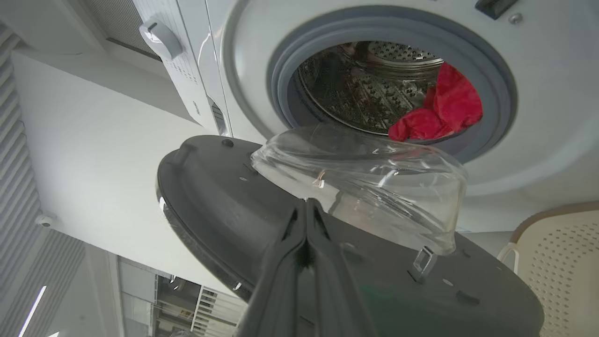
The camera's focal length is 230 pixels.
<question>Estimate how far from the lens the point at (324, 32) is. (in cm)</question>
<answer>23.1 cm.</answer>
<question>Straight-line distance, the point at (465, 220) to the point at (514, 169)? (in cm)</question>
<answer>20.5 cm.</answer>
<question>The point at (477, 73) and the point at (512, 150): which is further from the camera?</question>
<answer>The point at (512, 150).</answer>
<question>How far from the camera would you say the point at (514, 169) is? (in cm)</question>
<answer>29.8 cm.</answer>
